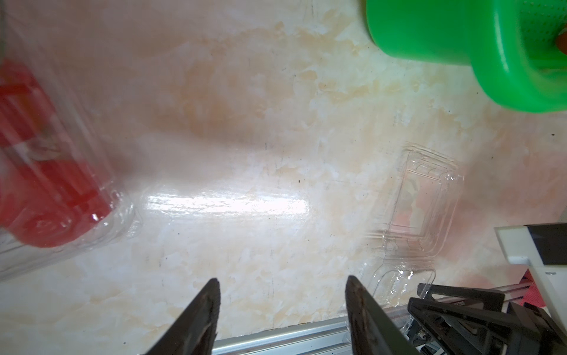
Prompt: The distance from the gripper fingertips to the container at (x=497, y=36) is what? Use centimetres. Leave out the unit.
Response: 12.3

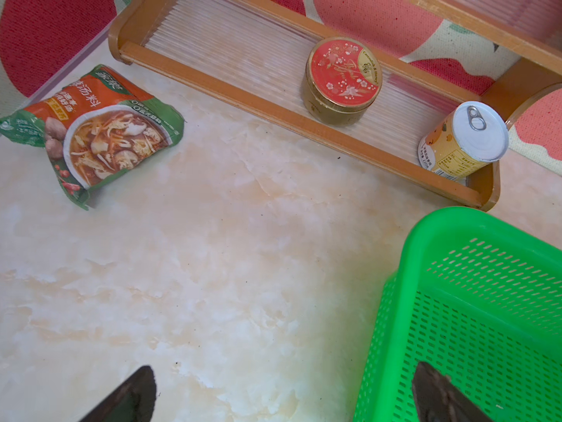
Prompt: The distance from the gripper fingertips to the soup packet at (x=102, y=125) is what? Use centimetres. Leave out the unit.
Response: 29.6

